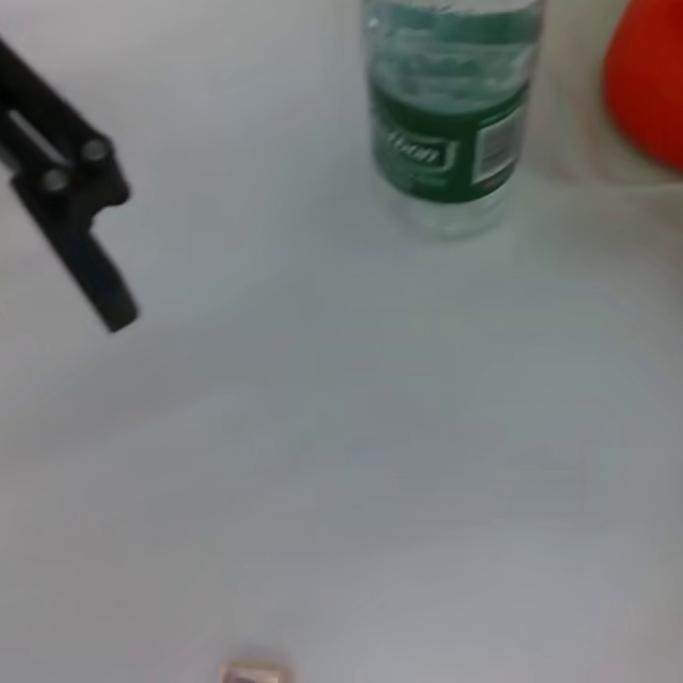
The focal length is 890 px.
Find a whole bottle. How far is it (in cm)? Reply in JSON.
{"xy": [450, 39], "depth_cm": 27.3}
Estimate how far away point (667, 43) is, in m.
0.353
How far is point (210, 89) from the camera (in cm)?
40.6
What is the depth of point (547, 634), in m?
0.300
